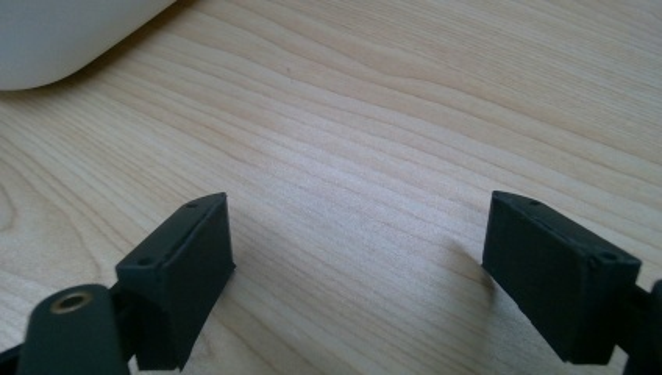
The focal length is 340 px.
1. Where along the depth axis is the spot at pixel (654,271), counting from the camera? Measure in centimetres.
10.7
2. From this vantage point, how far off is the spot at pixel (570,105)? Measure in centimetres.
14.3
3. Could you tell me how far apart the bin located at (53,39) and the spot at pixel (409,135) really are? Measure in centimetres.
13.1
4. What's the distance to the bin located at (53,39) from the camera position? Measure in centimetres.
11.7
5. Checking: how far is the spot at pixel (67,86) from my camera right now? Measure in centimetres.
13.8
